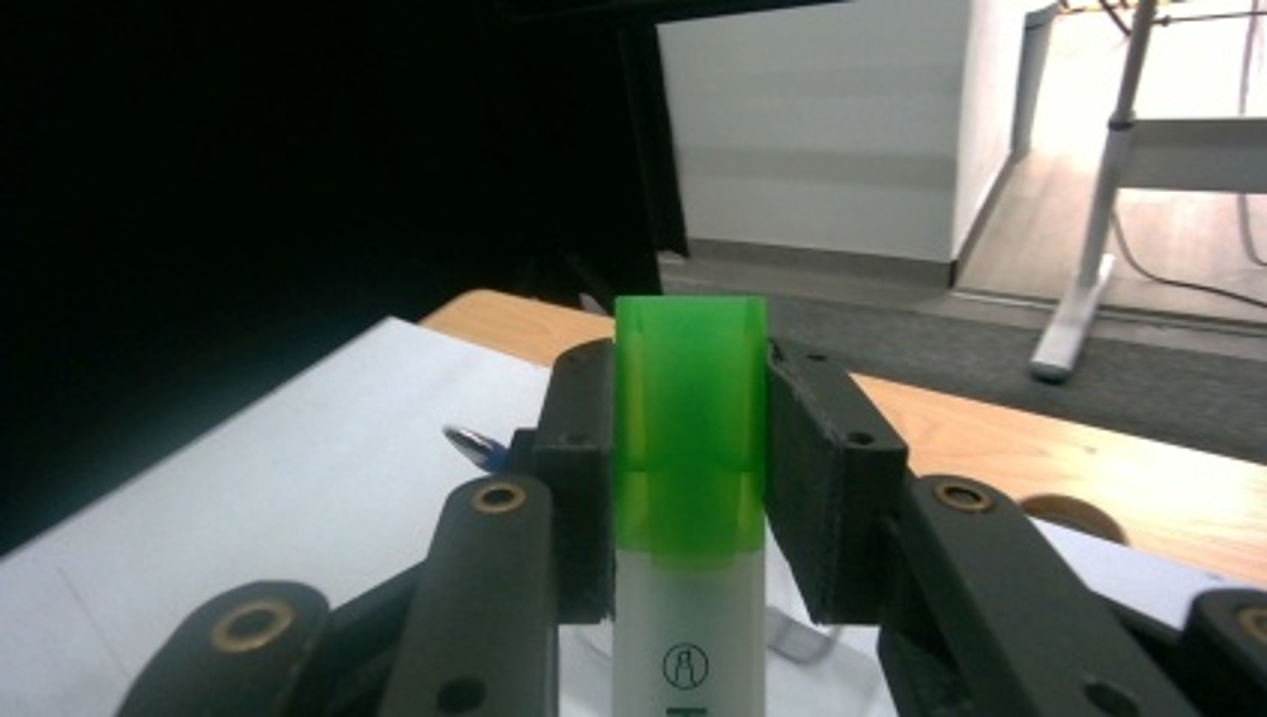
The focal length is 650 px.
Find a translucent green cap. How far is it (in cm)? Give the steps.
Location: (688, 336)
Opposite edges: (691, 297), (691, 563)
Size in the image = 563 − 297 = 266 px
Physical size ≈ 3.8 cm
Distance = focal length × physical size ÷ size in the image = 650 × 3.8 ÷ 266 = 9.3 cm
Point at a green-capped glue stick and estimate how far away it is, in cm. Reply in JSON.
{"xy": [688, 664], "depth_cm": 9.3}
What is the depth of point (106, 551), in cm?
41.6
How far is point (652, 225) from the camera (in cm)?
143.9
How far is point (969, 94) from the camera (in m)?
1.436
